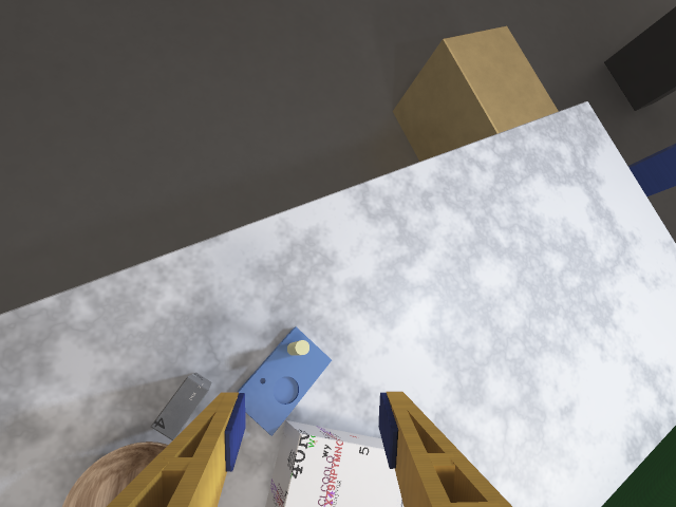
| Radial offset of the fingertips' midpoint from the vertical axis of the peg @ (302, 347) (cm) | 6.3 |
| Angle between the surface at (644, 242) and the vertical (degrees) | 90 |
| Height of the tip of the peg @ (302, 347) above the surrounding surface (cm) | 5.2 |
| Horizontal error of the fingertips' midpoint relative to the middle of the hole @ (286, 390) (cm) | 5.5 |
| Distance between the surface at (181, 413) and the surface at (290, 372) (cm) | 15.6 |
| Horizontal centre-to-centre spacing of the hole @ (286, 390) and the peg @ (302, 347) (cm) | 4.7 |
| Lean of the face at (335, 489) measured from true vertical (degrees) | 90 |
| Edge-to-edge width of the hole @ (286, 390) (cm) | 3.0 |
